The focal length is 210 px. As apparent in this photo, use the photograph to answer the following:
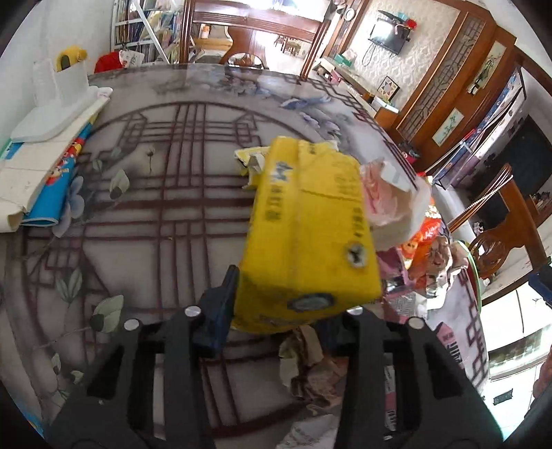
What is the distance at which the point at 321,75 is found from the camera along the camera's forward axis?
3031 millimetres

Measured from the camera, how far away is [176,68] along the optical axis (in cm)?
38.4

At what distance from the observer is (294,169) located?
0.079 metres

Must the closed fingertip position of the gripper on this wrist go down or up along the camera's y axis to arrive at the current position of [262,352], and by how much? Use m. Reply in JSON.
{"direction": "down", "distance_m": 0.072}

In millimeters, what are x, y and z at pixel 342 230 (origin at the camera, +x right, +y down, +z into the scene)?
(22, 4, 66)

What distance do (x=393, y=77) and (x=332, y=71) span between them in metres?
1.045

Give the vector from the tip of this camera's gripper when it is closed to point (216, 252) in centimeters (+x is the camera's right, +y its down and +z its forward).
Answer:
(-5.1, -0.3, 5.0)

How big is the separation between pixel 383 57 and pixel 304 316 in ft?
11.507

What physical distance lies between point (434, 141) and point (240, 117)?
95.83 inches

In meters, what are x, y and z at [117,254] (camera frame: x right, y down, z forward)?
(-0.140, 0.034, 0.149)

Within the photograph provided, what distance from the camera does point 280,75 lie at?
48.0cm

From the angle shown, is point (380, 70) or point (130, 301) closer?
point (130, 301)

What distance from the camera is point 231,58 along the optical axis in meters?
0.472

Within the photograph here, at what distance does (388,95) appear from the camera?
2.221m

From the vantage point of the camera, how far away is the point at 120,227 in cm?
16.2

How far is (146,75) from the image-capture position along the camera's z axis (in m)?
0.338

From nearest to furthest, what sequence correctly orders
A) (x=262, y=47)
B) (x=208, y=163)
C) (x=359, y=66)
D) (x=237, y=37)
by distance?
(x=208, y=163) → (x=237, y=37) → (x=262, y=47) → (x=359, y=66)

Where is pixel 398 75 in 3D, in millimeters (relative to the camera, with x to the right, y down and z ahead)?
(1654, -1884, 2005)

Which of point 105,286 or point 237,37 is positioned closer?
point 105,286

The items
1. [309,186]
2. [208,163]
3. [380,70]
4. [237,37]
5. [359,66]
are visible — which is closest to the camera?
[309,186]

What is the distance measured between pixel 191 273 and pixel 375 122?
1.811 ft

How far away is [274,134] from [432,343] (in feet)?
1.013

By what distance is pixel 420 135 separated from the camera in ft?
6.177

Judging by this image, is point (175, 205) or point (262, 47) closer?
point (175, 205)

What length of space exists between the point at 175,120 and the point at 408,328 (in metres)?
0.339

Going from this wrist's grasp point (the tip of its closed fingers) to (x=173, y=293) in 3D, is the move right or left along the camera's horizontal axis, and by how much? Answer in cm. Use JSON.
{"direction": "left", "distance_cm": 8.2}

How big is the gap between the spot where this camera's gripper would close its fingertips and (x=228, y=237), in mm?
76
